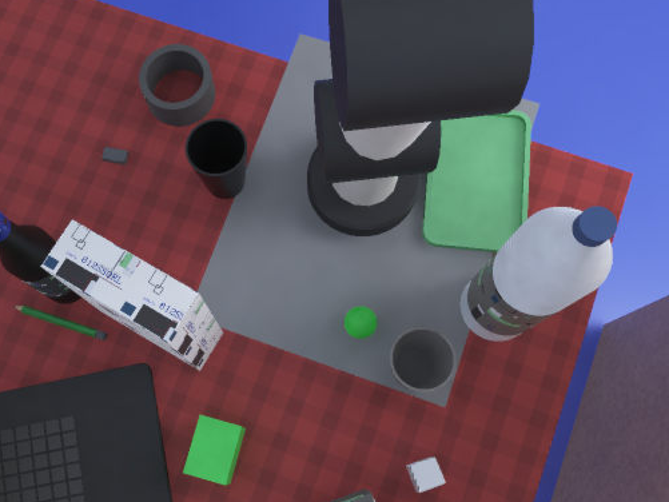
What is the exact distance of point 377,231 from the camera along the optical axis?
896 mm

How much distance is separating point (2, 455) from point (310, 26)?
128.5cm

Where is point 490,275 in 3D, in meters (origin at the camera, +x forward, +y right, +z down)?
(0.750, 0.162, 0.026)

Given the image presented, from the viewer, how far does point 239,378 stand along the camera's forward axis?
2.797 feet

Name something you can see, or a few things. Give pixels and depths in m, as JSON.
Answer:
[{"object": "block", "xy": [214, 450], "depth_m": 0.774}, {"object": "cube", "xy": [425, 474], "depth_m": 0.799}]

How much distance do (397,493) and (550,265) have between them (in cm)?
34.8

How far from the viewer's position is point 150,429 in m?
0.818

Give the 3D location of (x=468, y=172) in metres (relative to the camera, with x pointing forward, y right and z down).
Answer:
(0.940, 0.172, -0.100)

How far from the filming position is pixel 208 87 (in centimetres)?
91.7

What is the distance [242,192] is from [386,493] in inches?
16.50

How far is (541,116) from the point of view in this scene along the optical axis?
5.578 ft

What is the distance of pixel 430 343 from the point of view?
0.833 m

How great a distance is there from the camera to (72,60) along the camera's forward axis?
972mm

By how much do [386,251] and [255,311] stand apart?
0.603 ft

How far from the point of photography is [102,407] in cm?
82.2
